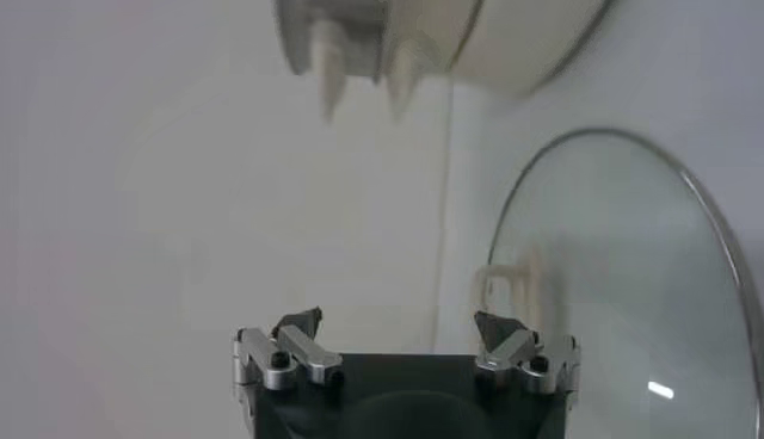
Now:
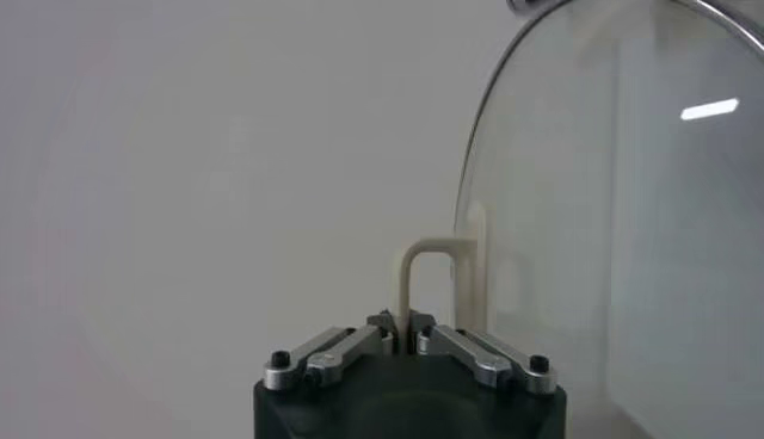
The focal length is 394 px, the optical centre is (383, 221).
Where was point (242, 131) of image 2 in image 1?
[99, 141]
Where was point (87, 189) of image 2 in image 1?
out of view
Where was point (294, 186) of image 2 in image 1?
[148, 196]
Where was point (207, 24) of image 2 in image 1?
[67, 36]
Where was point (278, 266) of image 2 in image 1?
[128, 272]
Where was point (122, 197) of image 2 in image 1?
out of view
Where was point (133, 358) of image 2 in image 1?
out of view
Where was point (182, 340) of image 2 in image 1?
[17, 344]
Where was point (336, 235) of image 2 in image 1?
[187, 244]
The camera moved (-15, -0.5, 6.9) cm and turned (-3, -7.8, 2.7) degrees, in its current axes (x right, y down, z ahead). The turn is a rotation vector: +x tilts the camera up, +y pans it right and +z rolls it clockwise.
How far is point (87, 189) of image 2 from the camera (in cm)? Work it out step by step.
Match in image 1: out of view, so can't triangulate
Depth by eye: about 56.6 cm
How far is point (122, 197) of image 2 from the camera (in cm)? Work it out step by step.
Match in image 1: out of view, so can't triangulate
Depth by eye: about 57.0 cm
